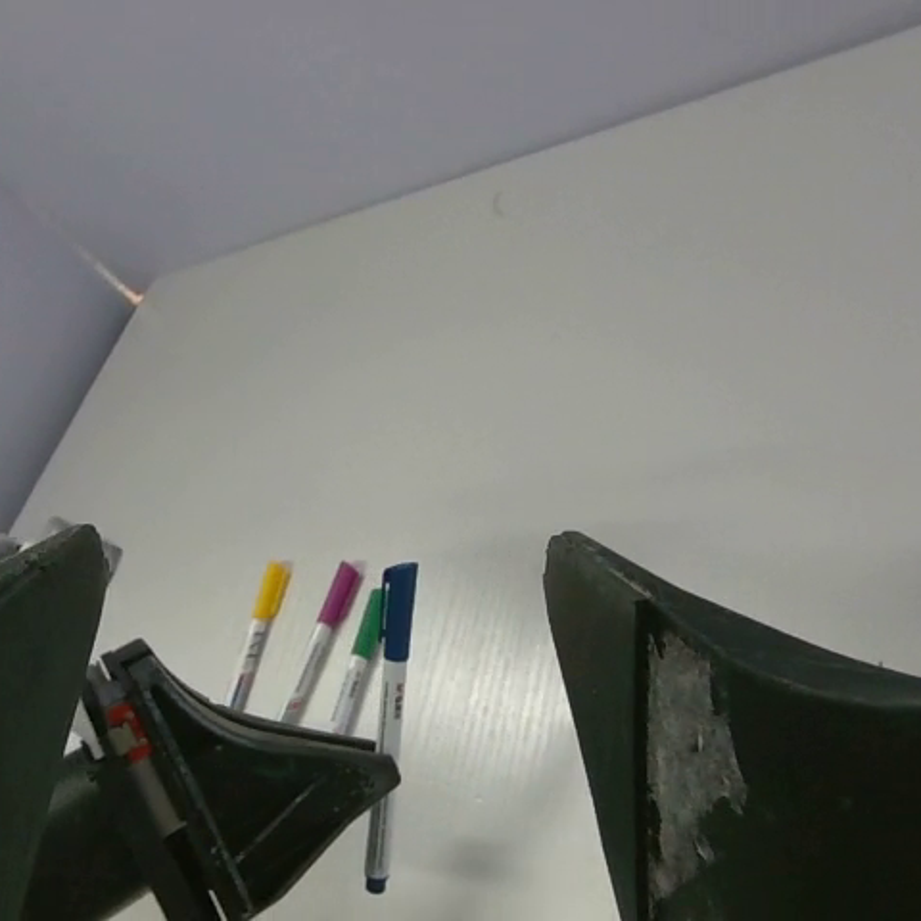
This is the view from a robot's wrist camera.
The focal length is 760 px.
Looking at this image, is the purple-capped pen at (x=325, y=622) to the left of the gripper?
Yes.
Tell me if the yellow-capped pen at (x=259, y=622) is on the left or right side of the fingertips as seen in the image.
left
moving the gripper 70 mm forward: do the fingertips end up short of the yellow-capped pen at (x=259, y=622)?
Yes.
